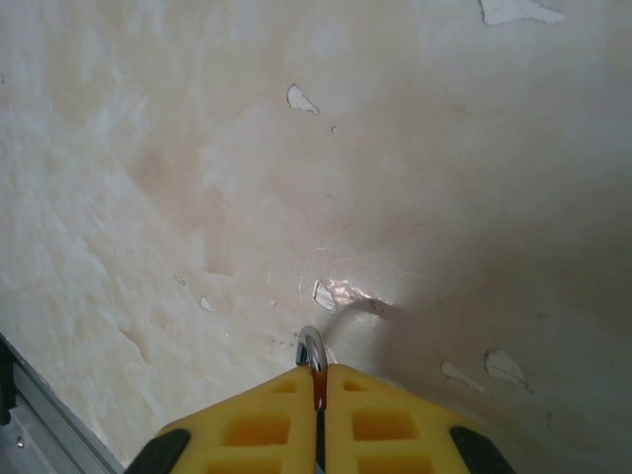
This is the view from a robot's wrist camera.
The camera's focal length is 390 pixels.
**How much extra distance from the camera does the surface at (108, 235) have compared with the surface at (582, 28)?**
Depth difference is 0.114 metres.

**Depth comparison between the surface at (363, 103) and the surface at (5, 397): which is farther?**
The surface at (5, 397), I'd say.

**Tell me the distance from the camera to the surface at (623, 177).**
Depth: 0.066 metres.

